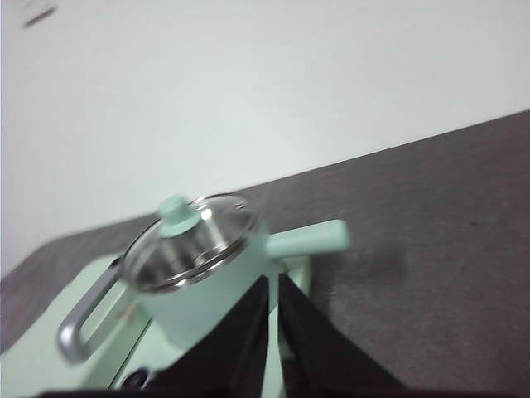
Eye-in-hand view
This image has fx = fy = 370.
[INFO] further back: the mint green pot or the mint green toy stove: mint green toy stove
